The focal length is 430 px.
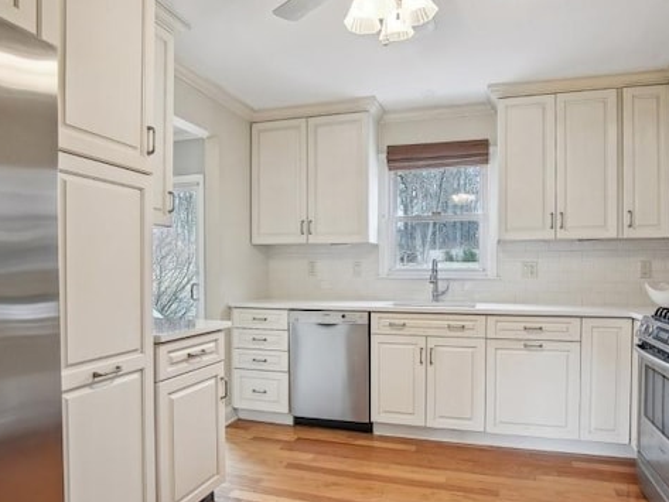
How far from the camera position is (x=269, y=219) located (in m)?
3.76

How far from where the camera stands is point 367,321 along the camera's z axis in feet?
10.1

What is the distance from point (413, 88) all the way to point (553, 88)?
988 millimetres

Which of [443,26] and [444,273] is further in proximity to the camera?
[444,273]

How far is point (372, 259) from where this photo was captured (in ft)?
12.3

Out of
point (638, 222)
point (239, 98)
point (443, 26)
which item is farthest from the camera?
point (239, 98)

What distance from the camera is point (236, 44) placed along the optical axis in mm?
2682

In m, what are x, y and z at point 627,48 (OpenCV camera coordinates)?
(1.75, -1.21, 2.47)

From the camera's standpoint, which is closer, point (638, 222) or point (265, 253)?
point (638, 222)

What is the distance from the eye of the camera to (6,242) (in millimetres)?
1167

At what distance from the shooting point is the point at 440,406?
114 inches

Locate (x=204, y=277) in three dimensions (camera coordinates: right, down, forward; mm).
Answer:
(-952, 204, 3333)

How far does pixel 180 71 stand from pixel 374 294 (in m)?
2.19

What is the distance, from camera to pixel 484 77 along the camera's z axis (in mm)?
2943

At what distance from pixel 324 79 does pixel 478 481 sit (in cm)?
276

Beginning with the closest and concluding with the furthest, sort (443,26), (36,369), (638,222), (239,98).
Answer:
(36,369) → (443,26) → (638,222) → (239,98)

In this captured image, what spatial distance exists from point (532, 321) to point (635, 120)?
1547 mm

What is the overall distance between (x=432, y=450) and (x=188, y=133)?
2945mm

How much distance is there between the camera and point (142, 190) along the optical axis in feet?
5.91

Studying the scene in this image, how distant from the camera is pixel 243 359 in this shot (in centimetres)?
342

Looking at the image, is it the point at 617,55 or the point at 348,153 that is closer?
the point at 617,55

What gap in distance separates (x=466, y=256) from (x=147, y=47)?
8.67 ft

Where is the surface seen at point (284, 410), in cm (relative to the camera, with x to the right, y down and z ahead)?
(-36, 121, 329)
